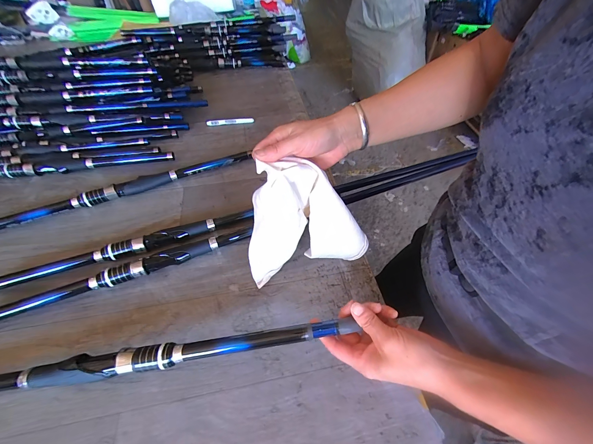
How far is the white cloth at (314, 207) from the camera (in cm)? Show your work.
Endpoints: (259, 160), (259, 288)
Real size: about 18.3 cm
Size in pixels = 288 - 160 = 128 px
Focal length: about 260 px
Depth = focal length * real size / size in pixels = 260 * 18.3 / 128 = 37.2 cm
